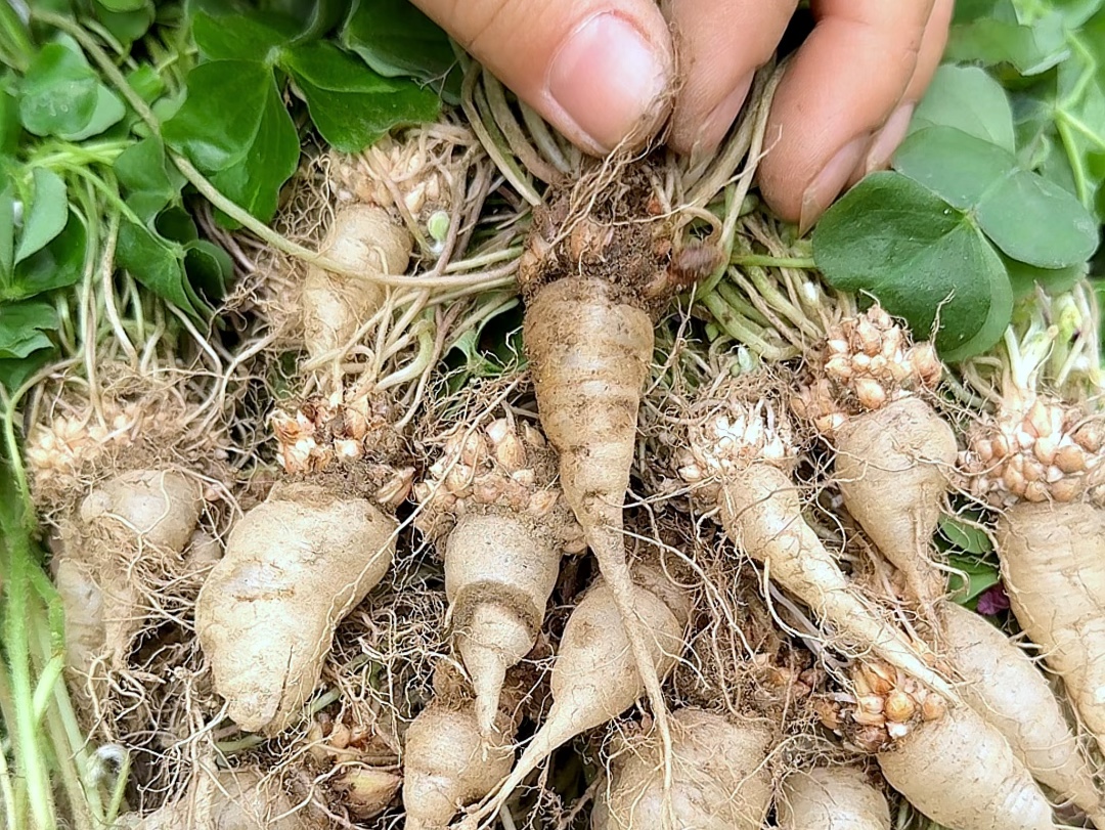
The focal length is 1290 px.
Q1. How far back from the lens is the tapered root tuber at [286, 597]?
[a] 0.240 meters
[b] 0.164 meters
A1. [b] 0.164 meters

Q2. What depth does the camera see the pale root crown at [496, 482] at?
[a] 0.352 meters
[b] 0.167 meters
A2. [b] 0.167 meters

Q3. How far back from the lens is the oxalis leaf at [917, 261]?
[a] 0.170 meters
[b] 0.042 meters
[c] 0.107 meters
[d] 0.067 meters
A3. [a] 0.170 meters

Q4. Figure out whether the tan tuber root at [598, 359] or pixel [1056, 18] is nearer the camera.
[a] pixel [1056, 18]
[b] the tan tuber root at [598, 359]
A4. [b] the tan tuber root at [598, 359]

